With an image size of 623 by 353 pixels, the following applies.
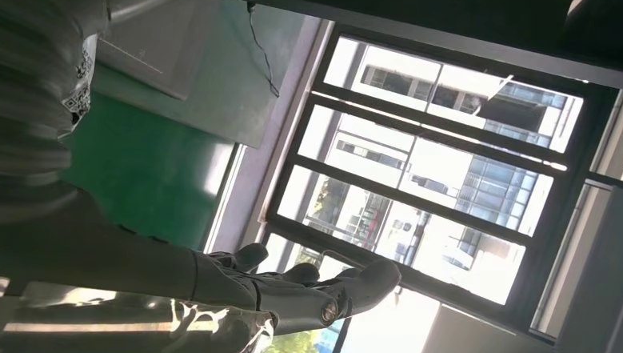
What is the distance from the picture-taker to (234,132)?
65.4 centimetres

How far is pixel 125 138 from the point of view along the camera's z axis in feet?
1.467

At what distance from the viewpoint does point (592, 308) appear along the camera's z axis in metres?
1.823

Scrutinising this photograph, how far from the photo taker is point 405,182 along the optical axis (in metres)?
2.380

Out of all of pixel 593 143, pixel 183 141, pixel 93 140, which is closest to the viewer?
pixel 93 140

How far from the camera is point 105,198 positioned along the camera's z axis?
0.453 meters

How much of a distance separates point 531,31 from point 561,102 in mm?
2336

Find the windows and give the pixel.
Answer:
[416,182]

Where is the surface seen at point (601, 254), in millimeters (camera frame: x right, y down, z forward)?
(1583, 424, 1873)

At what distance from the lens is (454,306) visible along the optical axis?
2.079m

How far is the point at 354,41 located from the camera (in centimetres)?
264.2

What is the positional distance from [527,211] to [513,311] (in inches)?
24.01

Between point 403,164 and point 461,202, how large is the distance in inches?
17.68

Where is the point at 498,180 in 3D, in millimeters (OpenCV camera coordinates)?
(1198, 26, 2213)

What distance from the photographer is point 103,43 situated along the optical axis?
12.54 inches

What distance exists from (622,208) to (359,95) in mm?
1688

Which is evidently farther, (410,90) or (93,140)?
(410,90)

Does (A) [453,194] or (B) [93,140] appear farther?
(A) [453,194]
